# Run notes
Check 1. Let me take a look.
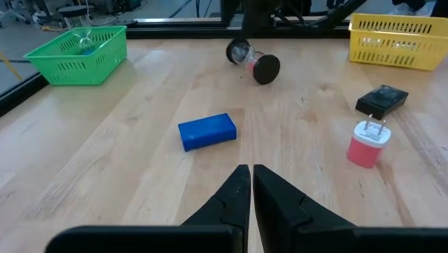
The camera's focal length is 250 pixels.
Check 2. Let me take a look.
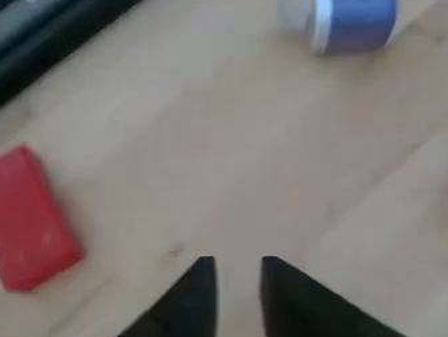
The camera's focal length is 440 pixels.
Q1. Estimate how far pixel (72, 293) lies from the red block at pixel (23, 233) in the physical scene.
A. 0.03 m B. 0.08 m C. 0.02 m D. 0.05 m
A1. A

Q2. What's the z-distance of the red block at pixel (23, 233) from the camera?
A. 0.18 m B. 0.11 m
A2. A

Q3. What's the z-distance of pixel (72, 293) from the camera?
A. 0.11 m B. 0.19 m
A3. B

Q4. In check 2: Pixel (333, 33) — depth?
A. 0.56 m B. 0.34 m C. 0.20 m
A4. C

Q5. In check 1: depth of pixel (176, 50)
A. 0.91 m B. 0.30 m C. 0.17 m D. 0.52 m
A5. D

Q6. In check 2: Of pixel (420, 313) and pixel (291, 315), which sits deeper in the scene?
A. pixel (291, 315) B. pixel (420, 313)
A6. B

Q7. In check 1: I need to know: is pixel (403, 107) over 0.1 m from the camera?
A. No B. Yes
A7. B

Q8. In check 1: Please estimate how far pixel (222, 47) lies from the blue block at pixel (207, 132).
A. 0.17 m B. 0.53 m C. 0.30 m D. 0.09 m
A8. C

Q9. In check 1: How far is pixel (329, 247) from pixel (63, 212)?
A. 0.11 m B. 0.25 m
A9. B

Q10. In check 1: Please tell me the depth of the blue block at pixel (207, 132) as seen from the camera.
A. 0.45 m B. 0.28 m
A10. B

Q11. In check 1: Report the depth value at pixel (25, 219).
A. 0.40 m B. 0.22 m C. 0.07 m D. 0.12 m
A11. B

